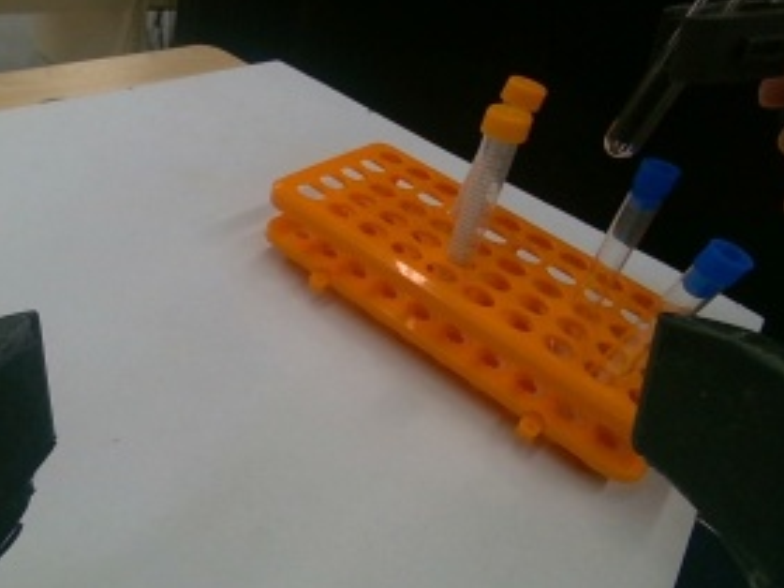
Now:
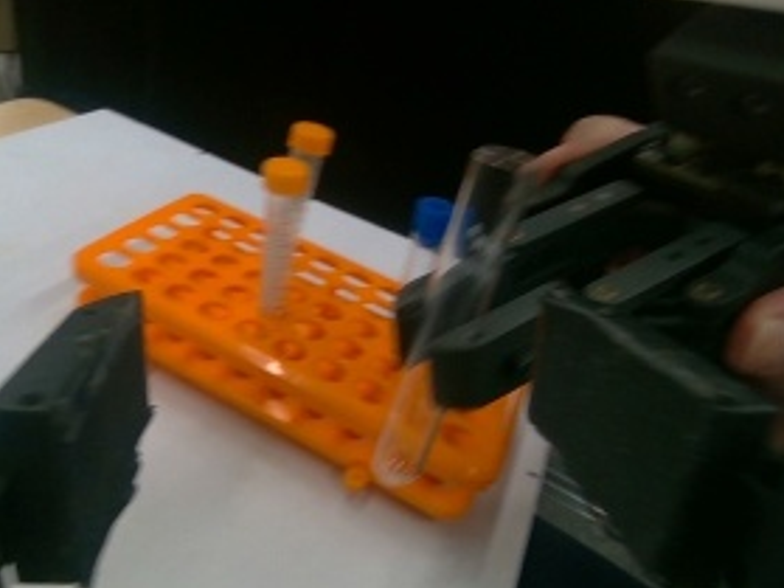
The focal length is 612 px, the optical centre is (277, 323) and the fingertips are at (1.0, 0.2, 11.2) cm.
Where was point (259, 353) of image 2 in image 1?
[448, 294]
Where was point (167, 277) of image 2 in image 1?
[359, 214]
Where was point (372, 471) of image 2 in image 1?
[546, 423]
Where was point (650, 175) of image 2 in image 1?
out of view
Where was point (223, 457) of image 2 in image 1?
[396, 389]
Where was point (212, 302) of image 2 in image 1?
[402, 242]
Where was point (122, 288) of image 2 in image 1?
[317, 218]
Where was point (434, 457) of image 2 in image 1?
[615, 417]
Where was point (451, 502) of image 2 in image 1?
[624, 466]
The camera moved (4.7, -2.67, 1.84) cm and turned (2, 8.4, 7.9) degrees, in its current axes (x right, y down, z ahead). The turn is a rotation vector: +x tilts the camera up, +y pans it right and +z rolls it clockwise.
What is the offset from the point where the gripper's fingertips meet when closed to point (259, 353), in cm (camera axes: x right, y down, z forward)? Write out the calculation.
Match in image 1: (448, 294)
Lens distortion: small
Corrected for the turn = (448, 294) rotated by (-2, -8.4, -7.9) degrees = (351, 299)
Disparity in x = 351 - 259 = 92 px
Pixels from centre = 351 - 277 = 74 px
Depth = (focal length * move right - pixels from centre * move ahead) / disparity = (612 * 4.7 - 74 * 1.84) / 92 = (2876.4 - 136.16) / 92 = 2740.24 / 92 = 29.8 cm
Right of the camera = (x - centre x) * depth / focal length = (259 - 277) * 29.8 / 612 = -0.9 cm
Down from the camera = (y - centre y) * depth / focal length = (353 - 323) * 29.8 / 612 = 1.5 cm
Offset = (right, down, depth) - fingertips = (-0.9, 1.5, 29.8) - (1.0, 0.2, 11.2) = (-1.9, 1.3, 18.6) cm
Is that point where the fingertips would close? no
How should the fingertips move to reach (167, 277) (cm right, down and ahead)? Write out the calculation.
Match in image 1: (359, 214)
Lens distortion: small
Corrected for the turn = (359, 214) rotated by (-2, -8.4, -7.9) degrees = (255, 233)
Disparity in x = 255 - 167 = 88 px
Pixels from centre = 255 - 277 = -22 px
Depth = (focal length * move right - pixels from centre * move ahead) / disparity = (612 * 4.7 - (-22) * 1.84) / 88 = (2876.4 - (-40.48)) / 88 = 2916.88 / 88 = 33.1 cm
Right of the camera = (x - centre x) * depth / focal length = (167 - 277) * 33.1 / 612 = -5.9 cm
Down from the camera = (y - centre y) * depth / focal length = (277 - 323) * 33.1 / 612 = -2.5 cm
Offset = (right, down, depth) - fingertips = (-5.9, -2.5, 33.1) - (1.0, 0.2, 11.2) = (-6.9, -2.7, 21.9) cm
Is that point where the fingertips would close? no
